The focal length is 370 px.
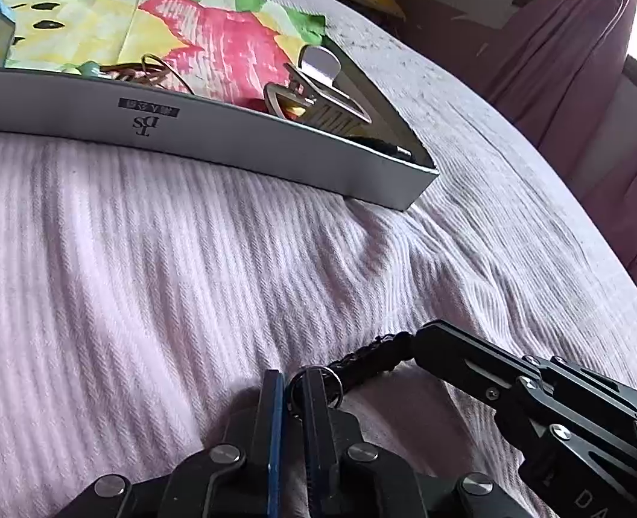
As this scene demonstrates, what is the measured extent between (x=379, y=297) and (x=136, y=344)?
0.101 m

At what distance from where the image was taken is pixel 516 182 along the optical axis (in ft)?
1.061

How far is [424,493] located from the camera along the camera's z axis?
65 mm

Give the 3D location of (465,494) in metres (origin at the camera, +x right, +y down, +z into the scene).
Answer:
(0.031, 0.047, 0.061)

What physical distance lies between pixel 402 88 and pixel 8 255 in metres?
0.389

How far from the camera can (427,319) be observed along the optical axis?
6.64 inches

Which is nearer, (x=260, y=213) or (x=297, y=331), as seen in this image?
(x=297, y=331)

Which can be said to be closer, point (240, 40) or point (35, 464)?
point (35, 464)

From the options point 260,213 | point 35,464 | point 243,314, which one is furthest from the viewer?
point 260,213

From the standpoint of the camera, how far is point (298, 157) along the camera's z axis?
0.544 ft

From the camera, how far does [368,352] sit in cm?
13.6

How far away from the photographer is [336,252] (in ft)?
0.538

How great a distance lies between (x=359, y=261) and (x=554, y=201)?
29.1 cm

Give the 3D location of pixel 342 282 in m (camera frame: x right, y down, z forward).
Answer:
(0.010, 0.010, 0.155)

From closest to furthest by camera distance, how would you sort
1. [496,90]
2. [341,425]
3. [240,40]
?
[341,425], [240,40], [496,90]

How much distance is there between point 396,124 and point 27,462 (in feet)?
0.895

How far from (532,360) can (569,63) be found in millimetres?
1059

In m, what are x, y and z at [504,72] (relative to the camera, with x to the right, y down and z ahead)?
(0.583, -0.585, 0.945)

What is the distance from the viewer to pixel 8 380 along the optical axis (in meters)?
0.064

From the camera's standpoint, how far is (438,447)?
0.125 metres

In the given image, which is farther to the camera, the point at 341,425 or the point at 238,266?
the point at 238,266

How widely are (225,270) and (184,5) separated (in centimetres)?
27.6

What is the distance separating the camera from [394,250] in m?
0.177
